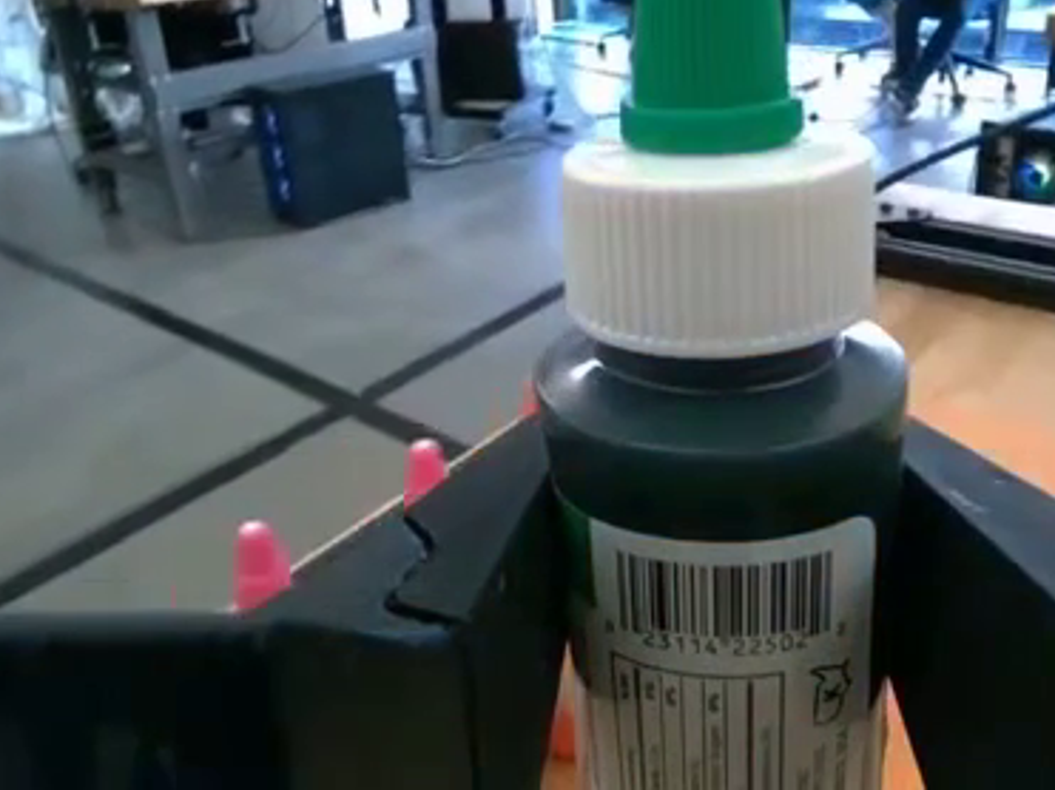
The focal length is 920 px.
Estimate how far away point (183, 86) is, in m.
2.969
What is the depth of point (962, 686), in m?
0.074
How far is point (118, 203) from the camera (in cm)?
344.6
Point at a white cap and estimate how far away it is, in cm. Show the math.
Position in the image: (718, 240)
Edges: (567, 255), (874, 239)
Size in the image = √((874 − 567)² + (255 − 239)²) = 307 px
Physical size ≈ 2.5 cm
Distance = focal length × physical size ÷ size in the image = 920 × 2.5 ÷ 307 = 7.5 cm
